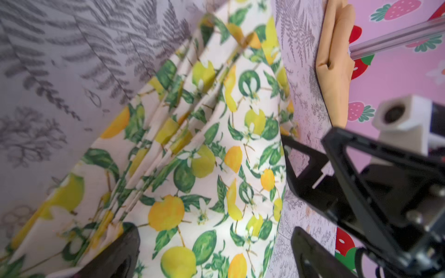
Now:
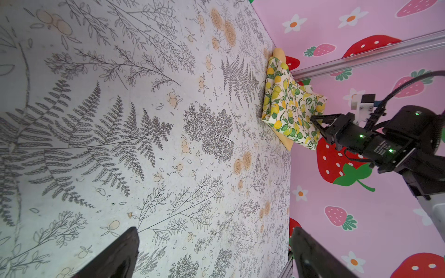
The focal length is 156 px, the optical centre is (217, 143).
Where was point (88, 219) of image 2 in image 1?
[68, 134]
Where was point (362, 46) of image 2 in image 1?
out of view
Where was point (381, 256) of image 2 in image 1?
out of view
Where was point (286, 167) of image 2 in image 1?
hidden
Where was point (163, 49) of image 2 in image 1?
out of view
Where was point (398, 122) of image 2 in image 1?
moved
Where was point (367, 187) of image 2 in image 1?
out of view
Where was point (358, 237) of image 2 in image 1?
out of view
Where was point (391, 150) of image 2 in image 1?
out of view
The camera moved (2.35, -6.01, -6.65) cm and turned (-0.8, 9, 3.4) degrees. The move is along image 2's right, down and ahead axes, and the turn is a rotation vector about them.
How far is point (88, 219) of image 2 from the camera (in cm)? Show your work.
Match in image 1: (68, 134)
Lens distortion: small, but non-square pixels can throw off triangulation
Depth ≈ 13.2 cm
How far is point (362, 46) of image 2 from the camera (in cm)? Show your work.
Match in image 1: out of view, so can't triangulate
Depth ≈ 51.6 cm
